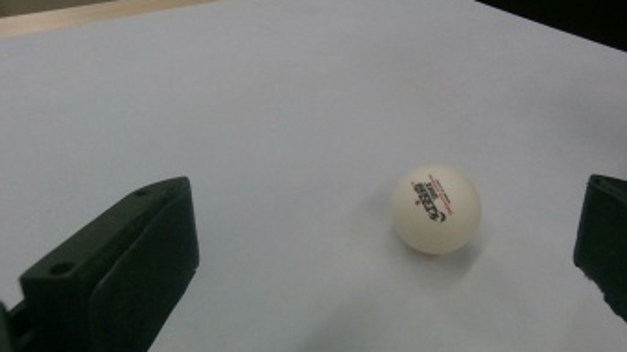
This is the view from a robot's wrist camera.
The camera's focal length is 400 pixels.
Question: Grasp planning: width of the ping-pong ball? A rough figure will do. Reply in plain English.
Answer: The breadth of the ping-pong ball is about 0.04m.

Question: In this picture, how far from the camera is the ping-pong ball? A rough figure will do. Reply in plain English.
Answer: Seen from the camera, the ping-pong ball lies at a depth of 0.16m.

